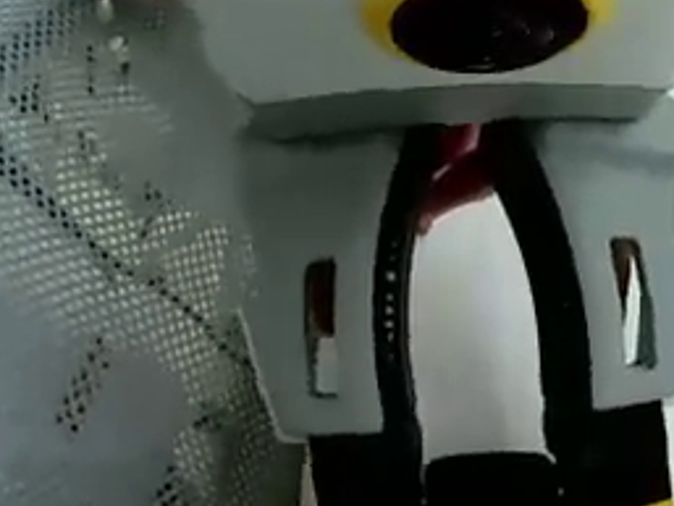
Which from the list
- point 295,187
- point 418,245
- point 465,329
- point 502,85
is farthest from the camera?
point 418,245

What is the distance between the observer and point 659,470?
0.099 m

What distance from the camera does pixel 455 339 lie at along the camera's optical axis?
0.639 ft

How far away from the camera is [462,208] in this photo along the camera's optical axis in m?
0.245

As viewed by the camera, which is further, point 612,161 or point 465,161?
point 465,161

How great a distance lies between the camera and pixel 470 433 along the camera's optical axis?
167 millimetres

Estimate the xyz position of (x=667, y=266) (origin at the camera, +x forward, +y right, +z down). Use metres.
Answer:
(0.102, 0.069, 0.001)

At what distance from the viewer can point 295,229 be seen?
11.6cm

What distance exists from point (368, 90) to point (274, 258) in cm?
4.1

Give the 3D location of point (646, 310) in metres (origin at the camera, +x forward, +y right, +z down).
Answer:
(0.106, 0.066, 0.011)

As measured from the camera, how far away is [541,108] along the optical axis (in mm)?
100

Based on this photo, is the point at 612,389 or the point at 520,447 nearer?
the point at 612,389

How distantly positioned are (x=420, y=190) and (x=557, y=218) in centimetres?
3.0

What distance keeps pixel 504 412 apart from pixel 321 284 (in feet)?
0.292

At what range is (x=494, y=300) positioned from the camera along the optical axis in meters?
0.204

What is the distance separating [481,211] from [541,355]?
0.134m

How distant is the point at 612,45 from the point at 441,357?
0.456ft

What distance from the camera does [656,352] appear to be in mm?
102

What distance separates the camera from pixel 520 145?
110 millimetres

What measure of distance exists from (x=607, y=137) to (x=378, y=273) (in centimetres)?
5.5

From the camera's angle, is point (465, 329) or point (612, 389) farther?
point (465, 329)

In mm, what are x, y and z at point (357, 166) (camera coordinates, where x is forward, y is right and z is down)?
(112, 4, -17)

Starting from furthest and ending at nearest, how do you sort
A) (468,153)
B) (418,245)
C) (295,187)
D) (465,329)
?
(418,245)
(465,329)
(468,153)
(295,187)
